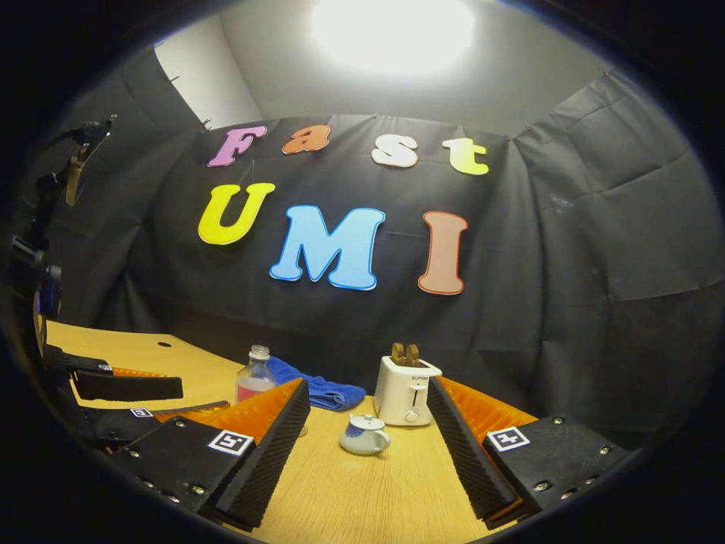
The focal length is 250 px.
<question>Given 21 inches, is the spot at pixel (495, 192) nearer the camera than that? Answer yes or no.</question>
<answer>no</answer>
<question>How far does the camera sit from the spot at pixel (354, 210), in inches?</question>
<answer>about 31.7 inches</answer>
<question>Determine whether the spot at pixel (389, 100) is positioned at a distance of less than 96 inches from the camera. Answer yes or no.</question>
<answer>yes</answer>
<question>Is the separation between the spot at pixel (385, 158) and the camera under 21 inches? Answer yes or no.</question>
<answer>no</answer>
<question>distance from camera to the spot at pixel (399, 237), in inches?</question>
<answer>about 30.6 inches</answer>
